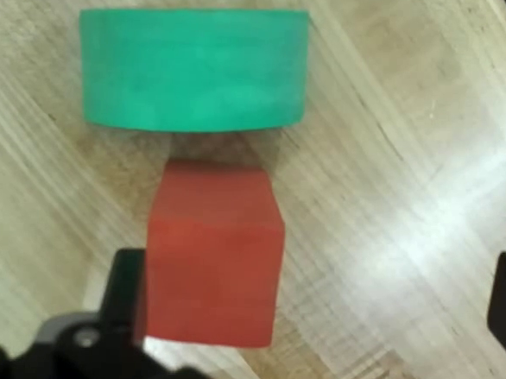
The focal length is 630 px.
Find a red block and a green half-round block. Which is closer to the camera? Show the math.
Red block: pixel (216, 223), depth: about 16.8 cm
Green half-round block: pixel (192, 70), depth: about 19.5 cm
Depths: 16.8 < 19.5
Closer: red block
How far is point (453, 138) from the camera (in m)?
0.24
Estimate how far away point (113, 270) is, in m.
0.14
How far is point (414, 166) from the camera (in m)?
0.24
